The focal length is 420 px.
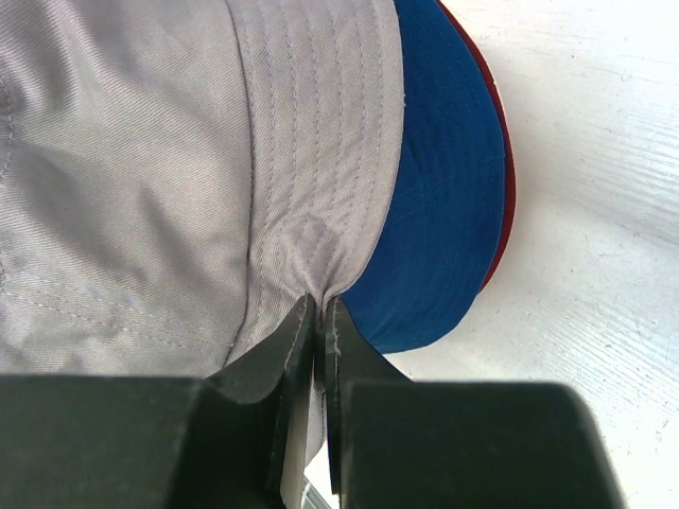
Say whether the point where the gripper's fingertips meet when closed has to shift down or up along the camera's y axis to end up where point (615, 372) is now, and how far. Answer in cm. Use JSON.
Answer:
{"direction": "down", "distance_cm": 5.3}

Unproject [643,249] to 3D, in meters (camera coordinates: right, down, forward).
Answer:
(0.179, -0.007, 0.242)

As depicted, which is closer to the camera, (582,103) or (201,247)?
(201,247)

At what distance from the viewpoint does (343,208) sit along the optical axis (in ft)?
0.50

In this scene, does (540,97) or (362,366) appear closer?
(362,366)

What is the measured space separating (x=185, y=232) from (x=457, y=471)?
5.64 inches

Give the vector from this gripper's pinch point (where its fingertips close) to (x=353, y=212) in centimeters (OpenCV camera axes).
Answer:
(1.1, -3.4, 0.2)

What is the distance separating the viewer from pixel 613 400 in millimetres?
259

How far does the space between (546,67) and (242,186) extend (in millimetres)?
230

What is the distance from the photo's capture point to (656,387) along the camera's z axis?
0.24m

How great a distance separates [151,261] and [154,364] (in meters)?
0.04

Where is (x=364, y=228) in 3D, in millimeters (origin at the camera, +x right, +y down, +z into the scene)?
(9, -12, 149)

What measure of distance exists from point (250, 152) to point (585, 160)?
217 mm

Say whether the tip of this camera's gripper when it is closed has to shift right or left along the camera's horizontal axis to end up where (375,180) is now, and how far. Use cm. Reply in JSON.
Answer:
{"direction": "right", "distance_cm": 1.9}

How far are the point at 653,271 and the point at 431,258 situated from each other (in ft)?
0.47

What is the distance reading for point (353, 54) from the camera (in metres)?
0.14

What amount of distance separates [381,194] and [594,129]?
0.18 metres

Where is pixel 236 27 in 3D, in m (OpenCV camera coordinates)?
(-0.036, -0.081, 0.143)

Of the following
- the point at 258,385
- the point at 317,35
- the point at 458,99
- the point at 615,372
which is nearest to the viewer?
the point at 258,385

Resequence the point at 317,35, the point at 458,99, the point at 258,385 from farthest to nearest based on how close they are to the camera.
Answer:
1. the point at 458,99
2. the point at 317,35
3. the point at 258,385

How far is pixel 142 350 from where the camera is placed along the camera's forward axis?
0.15m

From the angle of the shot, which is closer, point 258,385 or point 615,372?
point 258,385

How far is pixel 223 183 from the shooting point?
15.1cm

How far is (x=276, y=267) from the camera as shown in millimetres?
158

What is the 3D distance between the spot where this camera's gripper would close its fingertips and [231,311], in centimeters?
3.8

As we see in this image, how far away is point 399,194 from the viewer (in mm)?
185

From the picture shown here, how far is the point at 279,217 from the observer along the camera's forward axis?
0.16 metres
